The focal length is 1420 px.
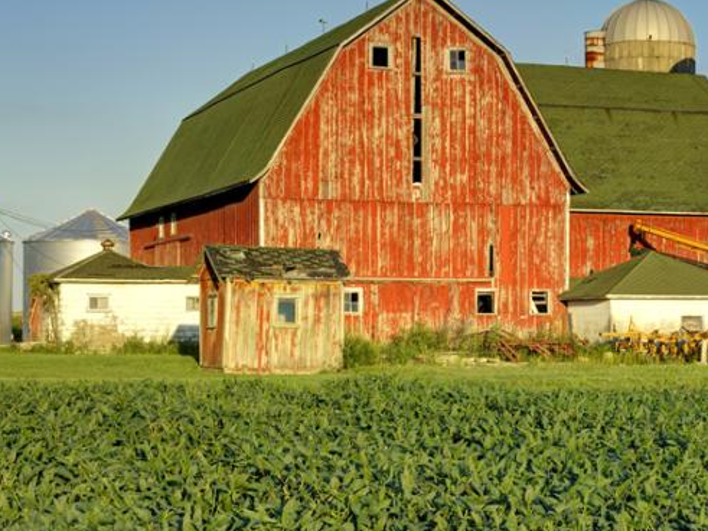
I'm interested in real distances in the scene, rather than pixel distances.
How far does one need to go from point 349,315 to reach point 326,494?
29.5 m

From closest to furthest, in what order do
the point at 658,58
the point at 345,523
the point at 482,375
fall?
1. the point at 345,523
2. the point at 482,375
3. the point at 658,58

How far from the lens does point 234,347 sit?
109 ft

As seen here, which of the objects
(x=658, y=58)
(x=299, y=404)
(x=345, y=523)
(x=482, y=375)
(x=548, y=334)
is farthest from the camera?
(x=658, y=58)

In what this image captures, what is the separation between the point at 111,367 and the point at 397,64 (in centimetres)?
1216

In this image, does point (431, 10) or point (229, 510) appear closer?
point (229, 510)

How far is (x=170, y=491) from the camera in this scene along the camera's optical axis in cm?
1063

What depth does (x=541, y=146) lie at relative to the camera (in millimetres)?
41370

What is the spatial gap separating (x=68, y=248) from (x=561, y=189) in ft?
97.2

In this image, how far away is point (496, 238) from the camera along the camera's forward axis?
4101 cm

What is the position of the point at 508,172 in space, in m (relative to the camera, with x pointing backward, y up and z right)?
(-41.11, 2.71, 4.48)

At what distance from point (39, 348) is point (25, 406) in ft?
88.9

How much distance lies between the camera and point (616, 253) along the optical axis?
44462 mm

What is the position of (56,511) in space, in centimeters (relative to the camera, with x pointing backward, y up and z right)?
(-929, -159, -191)

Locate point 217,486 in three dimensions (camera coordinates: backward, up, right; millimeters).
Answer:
(-10806, -1678, -1035)

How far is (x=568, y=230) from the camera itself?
42.5m

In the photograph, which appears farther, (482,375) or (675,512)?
(482,375)

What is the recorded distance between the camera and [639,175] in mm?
46097

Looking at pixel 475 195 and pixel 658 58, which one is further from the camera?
pixel 658 58

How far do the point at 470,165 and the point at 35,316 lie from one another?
17.7 meters

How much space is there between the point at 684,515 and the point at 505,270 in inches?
1266

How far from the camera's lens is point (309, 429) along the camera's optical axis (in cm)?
1377

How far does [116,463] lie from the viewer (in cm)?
1215
